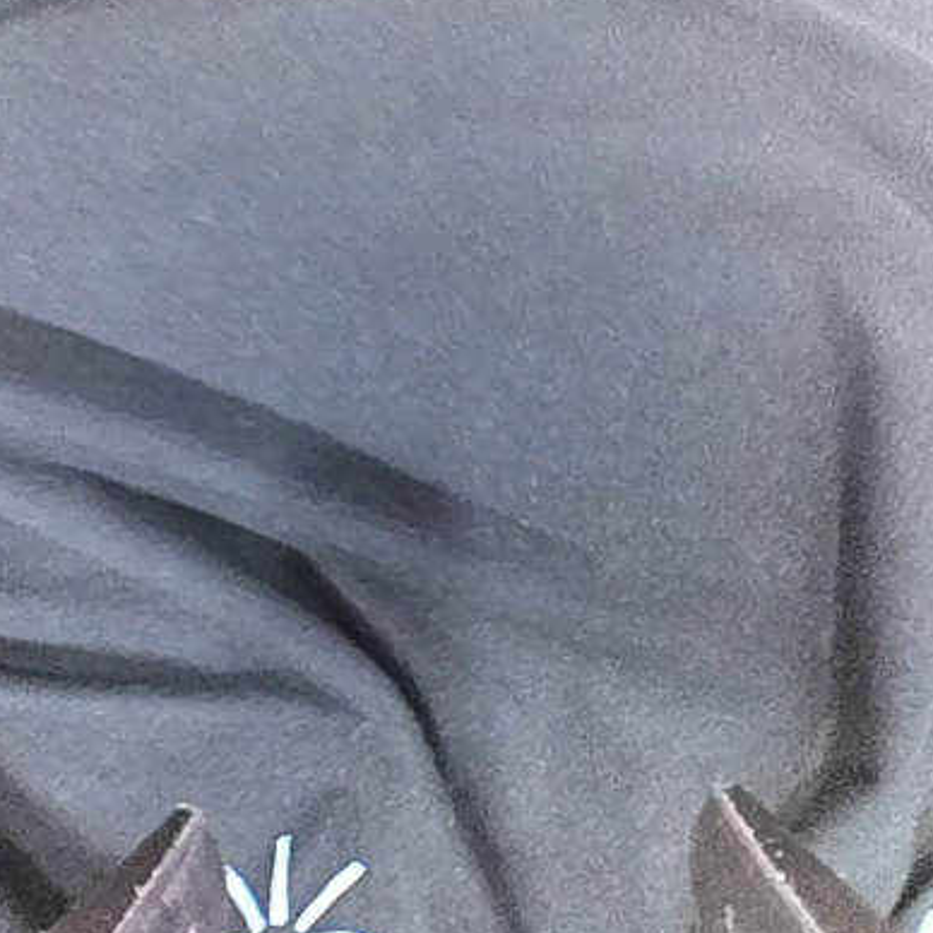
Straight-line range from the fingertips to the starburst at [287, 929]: 10.2 centimeters.
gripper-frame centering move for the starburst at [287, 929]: Left by 3.8 centimeters; down by 8.8 centimeters.
